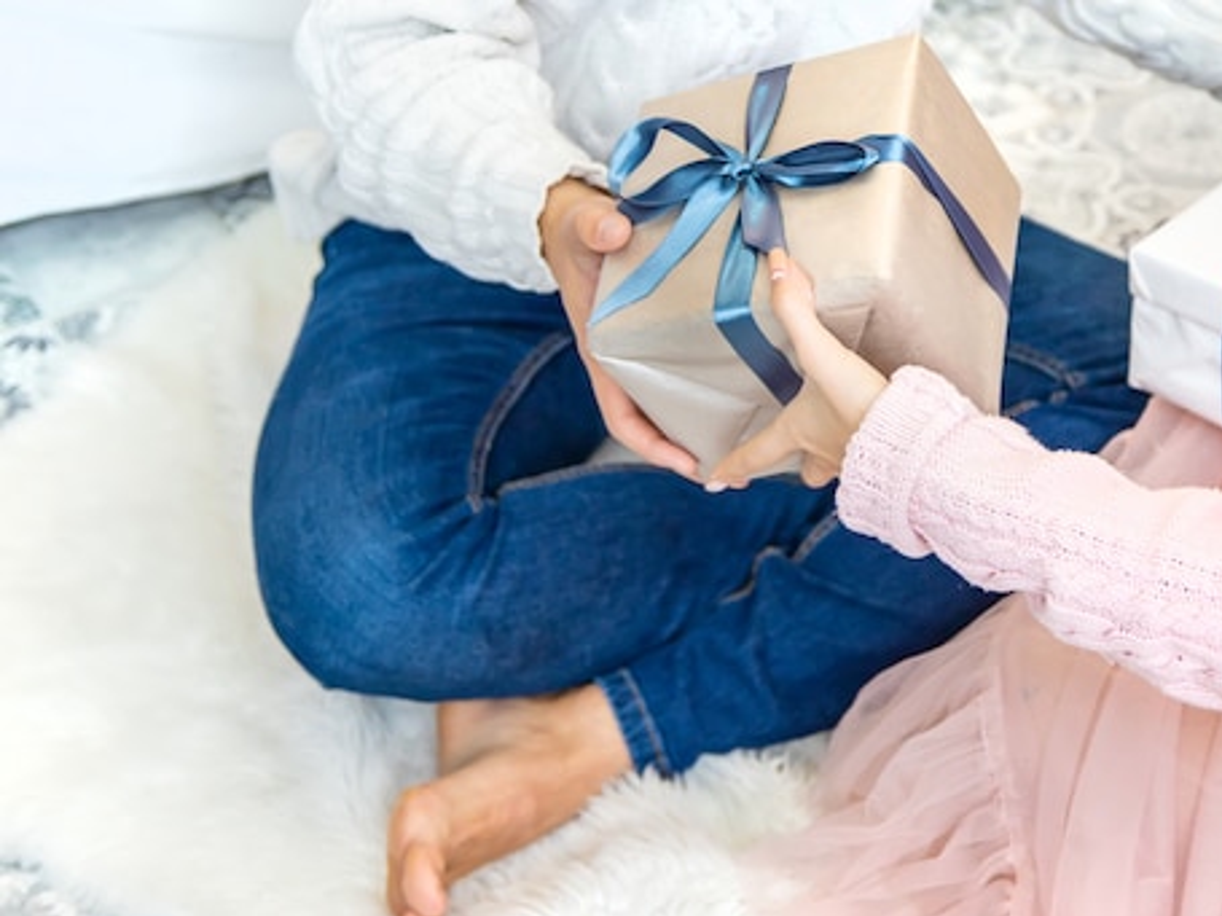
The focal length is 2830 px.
| the blue jeans at (x=576, y=546) / the spot at (x=329, y=640) distance (feet) | 0.5 |
| lens-to-spot at (x=925, y=793) distance (feet) | 4.8 |
| depth reading for the blue jeans (feet) | 5.3 |
| the spot at (x=116, y=721) camera distance (feet) | 5.2 |
